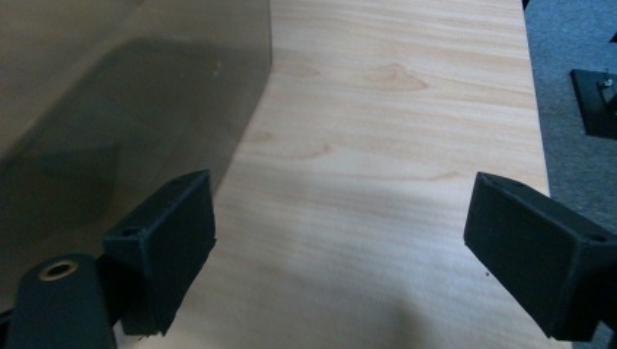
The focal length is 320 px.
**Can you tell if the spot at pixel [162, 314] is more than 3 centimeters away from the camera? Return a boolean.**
True

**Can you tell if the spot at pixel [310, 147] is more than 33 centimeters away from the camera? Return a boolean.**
False

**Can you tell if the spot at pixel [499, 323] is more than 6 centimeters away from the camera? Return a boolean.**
True

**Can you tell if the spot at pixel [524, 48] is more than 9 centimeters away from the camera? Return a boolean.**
True

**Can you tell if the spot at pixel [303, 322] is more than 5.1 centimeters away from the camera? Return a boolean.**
True

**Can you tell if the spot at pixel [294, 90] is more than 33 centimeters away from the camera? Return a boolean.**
False

